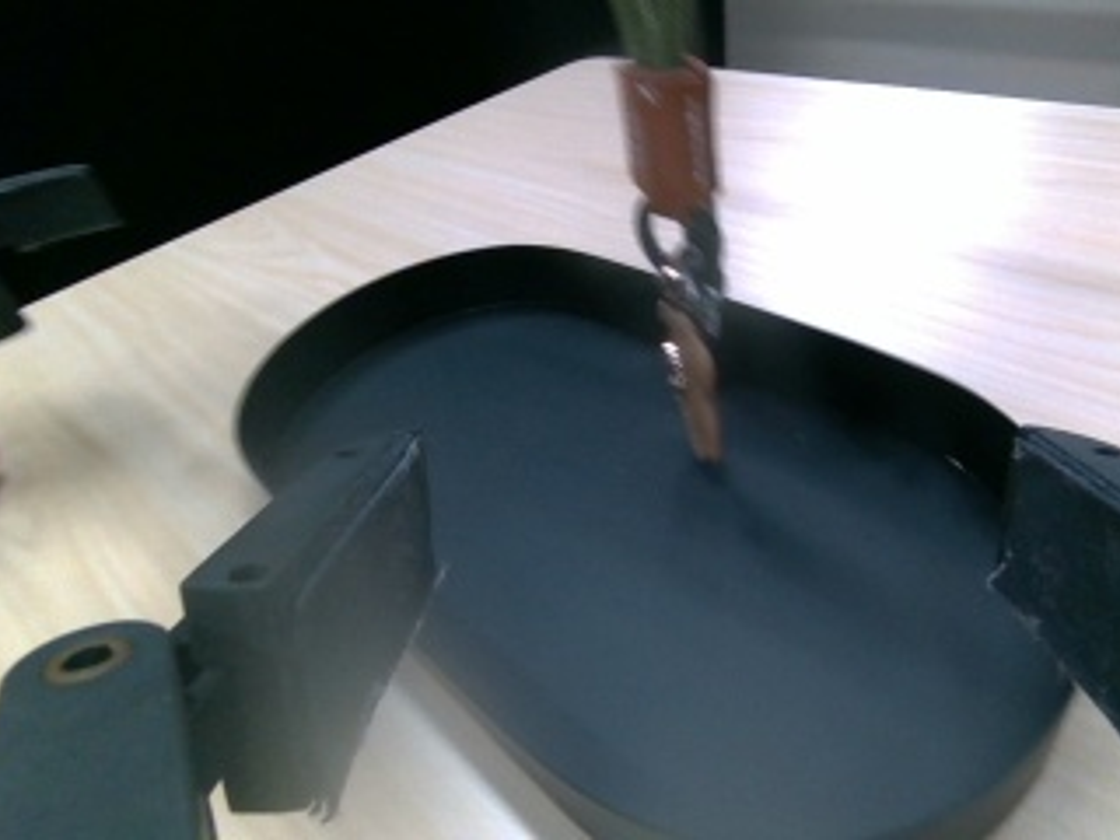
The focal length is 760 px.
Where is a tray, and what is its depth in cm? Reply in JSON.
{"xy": [726, 638], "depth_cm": 20.2}
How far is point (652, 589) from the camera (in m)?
0.217
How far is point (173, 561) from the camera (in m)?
0.255
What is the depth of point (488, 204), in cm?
45.1
